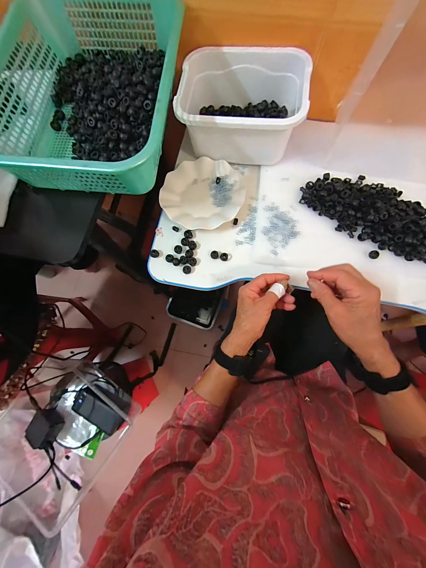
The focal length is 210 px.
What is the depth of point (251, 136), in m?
0.390
